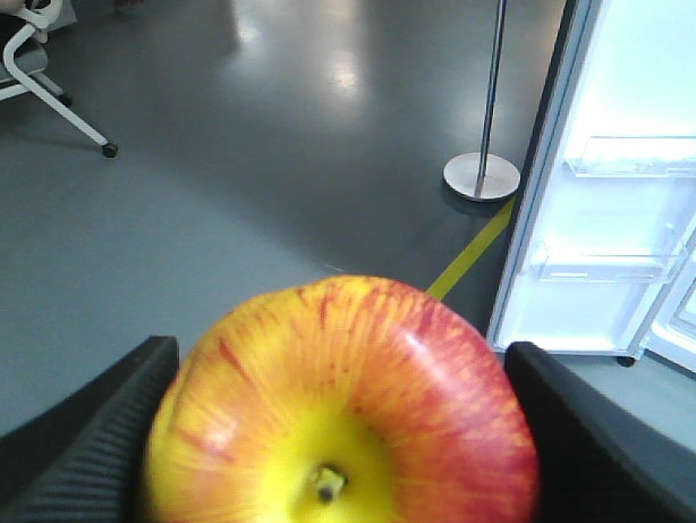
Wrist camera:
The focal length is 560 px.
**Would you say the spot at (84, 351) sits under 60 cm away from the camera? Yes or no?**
no

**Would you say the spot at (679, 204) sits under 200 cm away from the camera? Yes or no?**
yes

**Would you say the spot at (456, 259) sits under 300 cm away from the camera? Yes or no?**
yes

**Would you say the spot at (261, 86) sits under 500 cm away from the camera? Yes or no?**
yes

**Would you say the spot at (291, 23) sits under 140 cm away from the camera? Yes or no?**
no

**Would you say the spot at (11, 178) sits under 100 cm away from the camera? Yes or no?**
no

